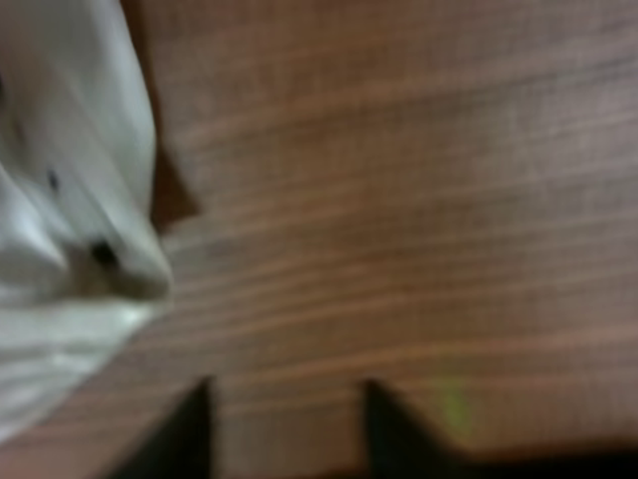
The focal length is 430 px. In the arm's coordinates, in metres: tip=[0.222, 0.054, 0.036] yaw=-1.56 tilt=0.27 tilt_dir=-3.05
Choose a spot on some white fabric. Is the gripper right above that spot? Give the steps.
White fabric: pixel (13, 178)
Spot straight below the gripper: (294, 246)
Offset right in the image ~ -0.076 m
Offset up in the image ~ 0.024 m
Image right, in the arm's axes = (cos(yaw), sin(yaw)) = (cos(-1.56), sin(-1.56)) = (0.011, -1.000)
Image up, in the arm's axes = (-sin(yaw), cos(yaw)) = (1.000, 0.011)
Move = offset right * image right + offset up * image up = -0.076 * (0.011, -1.000) + 0.024 * (1.000, 0.011) = (0.023, 0.076) m
New position = tip + move = (0.222, 0.054) + (0.023, 0.076) = (0.245, 0.130) m
Length of the move = sqrt(0.023**2 + 0.076**2) = 0.079 m
Lined up (within 0.02 m)? 0.079 >= 0.02, so no
